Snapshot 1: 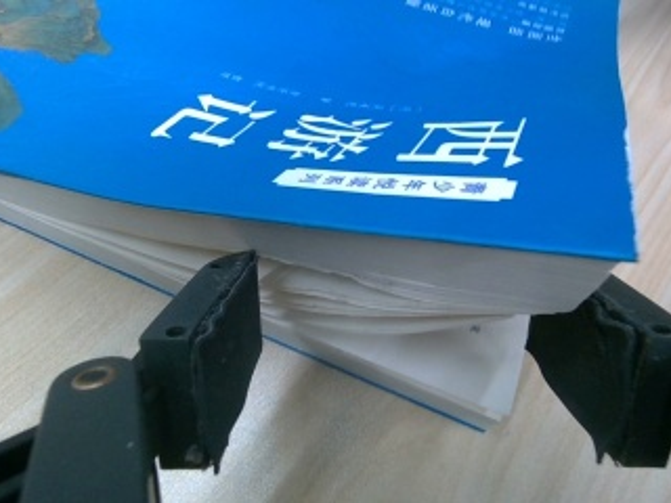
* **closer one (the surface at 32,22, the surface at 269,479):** The surface at 269,479.
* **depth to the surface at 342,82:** 0.125 m.
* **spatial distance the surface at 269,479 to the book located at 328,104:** 0.101 m.
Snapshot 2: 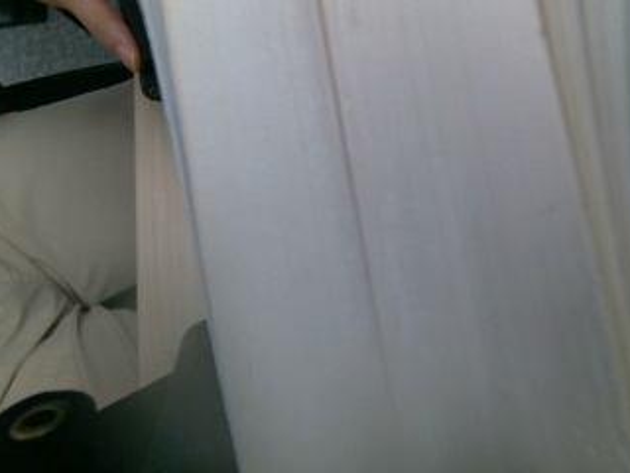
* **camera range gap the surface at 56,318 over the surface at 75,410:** 0.340 m.
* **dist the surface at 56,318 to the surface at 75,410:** 0.397 m.
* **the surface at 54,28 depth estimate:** 1.235 m.
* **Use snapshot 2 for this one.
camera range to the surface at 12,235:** 0.396 m.
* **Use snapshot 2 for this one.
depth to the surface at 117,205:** 0.414 m.
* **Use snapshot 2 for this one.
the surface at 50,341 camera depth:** 0.386 m.
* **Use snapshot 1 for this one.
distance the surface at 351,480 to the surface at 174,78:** 0.122 m.
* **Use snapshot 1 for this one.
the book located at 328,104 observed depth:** 0.117 m.
